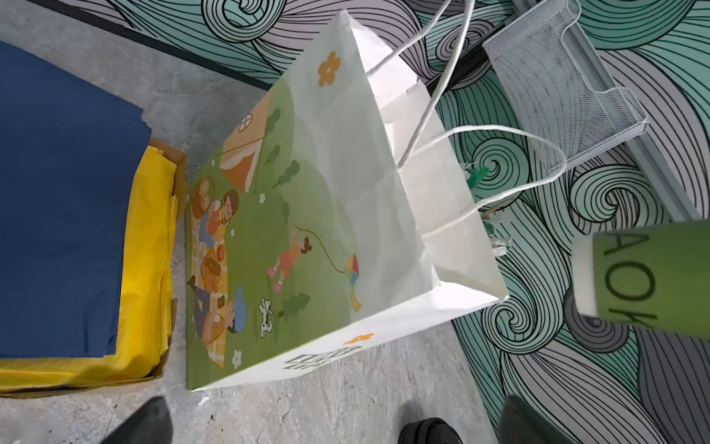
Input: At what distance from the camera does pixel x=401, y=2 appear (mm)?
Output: 612 millimeters
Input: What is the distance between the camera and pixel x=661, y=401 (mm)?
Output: 613 millimeters
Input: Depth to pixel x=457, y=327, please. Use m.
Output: 0.814 meters
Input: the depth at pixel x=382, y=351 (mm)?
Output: 549 millimeters
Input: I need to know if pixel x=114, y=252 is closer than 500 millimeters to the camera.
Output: yes
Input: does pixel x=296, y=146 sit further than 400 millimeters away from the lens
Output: no
